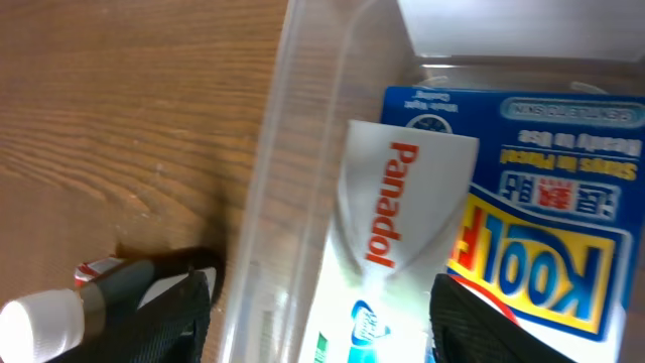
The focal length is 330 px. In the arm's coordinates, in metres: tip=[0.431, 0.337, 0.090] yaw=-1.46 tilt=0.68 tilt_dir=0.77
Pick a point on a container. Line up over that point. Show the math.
Container: pixel (361, 45)
Going straight down, the gripper lands at: (359, 278)
Offset right in the picture: about 0.003 m
Offset up in the picture: about 0.091 m
Picture right, in the arm's axes = (cos(yaw), sin(yaw)) = (cos(-1.46), sin(-1.46)) = (0.111, -0.994)
Picture up, in the arm's axes = (-sin(yaw), cos(yaw)) = (0.994, 0.111)
Move = offset right * picture right + offset up * picture up = 0.003 * (0.111, -0.994) + 0.091 * (0.994, 0.111) = (0.091, 0.007) m
New position = tip + move = (0.431, 0.337) + (0.091, 0.007) = (0.522, 0.344) m
Length of the move = sqrt(0.091^2 + 0.007^2) = 0.091 m
Lined up before the move (within 0.02 m)? 0.091 >= 0.02, so no
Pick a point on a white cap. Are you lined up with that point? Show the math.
White cap: pixel (41, 318)
Going straight down, the gripper lands at: (359, 278)
Offset right in the picture: about -0.126 m
Offset up in the picture: about -0.021 m
Picture right, in the arm's axes = (cos(yaw), sin(yaw)) = (cos(-1.46), sin(-1.46)) = (0.111, -0.994)
Picture up, in the arm's axes = (-sin(yaw), cos(yaw)) = (0.994, 0.111)
Move = offset right * picture right + offset up * picture up = -0.126 * (0.111, -0.994) + (-0.021) * (0.994, 0.111) = (-0.035, 0.123) m
New position = tip + move = (0.431, 0.337) + (-0.035, 0.123) = (0.396, 0.460) m
Length of the move = sqrt((-0.035)^2 + 0.123^2) = 0.128 m
Lined up (within 0.02 m)? 0.128 >= 0.02, so no
